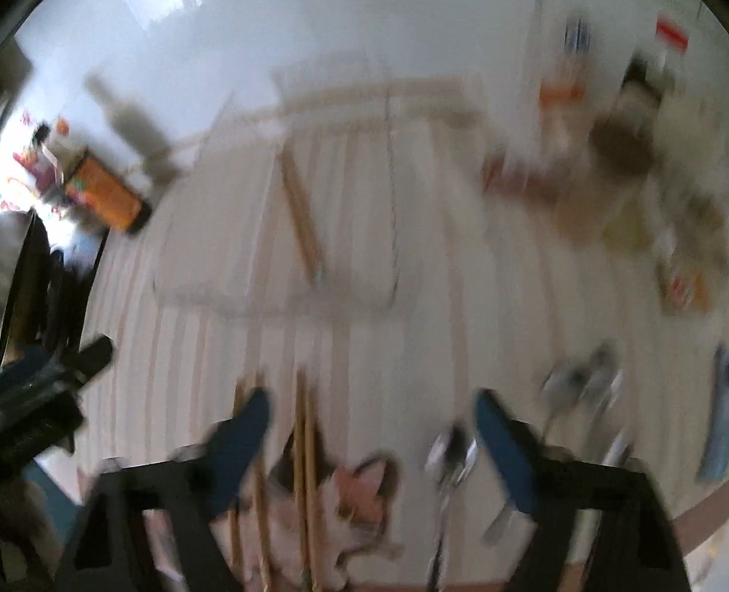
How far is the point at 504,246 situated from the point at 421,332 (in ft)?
0.334

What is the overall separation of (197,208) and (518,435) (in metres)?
0.380

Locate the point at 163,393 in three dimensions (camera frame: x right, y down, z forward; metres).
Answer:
(-0.208, 0.096, 0.248)

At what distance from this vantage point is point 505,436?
0.258 ft

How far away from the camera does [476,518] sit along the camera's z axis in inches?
6.55

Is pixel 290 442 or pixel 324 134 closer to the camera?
pixel 290 442

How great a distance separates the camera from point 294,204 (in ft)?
0.928

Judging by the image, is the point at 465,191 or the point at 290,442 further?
the point at 465,191

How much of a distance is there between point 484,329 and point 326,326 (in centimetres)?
12.2

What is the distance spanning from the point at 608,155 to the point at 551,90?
0.238 feet

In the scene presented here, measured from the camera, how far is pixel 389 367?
21.8 cm

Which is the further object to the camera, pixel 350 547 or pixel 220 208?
pixel 220 208

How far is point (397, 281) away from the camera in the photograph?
0.238 meters

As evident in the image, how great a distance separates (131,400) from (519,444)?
368 mm

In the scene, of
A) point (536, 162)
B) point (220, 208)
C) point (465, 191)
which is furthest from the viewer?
point (220, 208)

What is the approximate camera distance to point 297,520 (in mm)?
188

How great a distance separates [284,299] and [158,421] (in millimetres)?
192

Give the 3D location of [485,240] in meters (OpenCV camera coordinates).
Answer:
(0.100, -0.047, 0.235)

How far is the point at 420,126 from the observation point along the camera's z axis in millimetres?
291

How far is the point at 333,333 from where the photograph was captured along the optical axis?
0.235m

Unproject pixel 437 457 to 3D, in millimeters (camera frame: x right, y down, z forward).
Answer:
(52, 114, 189)

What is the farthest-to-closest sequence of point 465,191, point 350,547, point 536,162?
point 465,191 > point 536,162 > point 350,547

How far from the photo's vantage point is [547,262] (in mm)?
219
